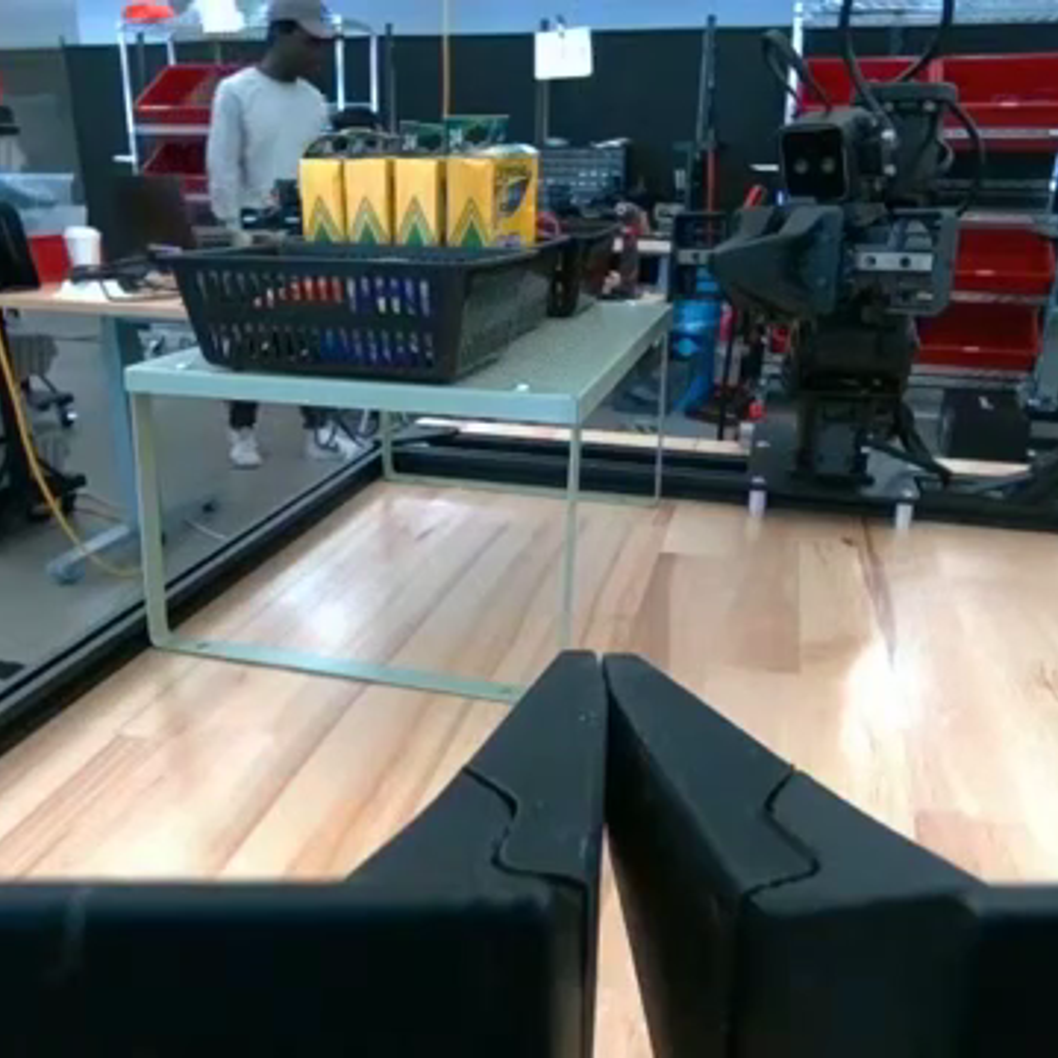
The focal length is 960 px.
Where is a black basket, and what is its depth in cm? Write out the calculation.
Pixel: (407, 312)
Opposite edges: (357, 375), (362, 249)
Span in the image = sqrt((362 - 357)^2 + (375 - 249)^2) = 126 px
Real span ≈ 5.7 cm
Depth = focal length * real span / span in the image = 960 * 5.7 / 126 = 43.4 cm
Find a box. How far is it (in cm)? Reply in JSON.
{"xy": [492, 192], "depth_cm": 50.7}
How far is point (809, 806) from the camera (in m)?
0.069
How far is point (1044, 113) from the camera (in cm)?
341.1
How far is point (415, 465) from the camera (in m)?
0.810
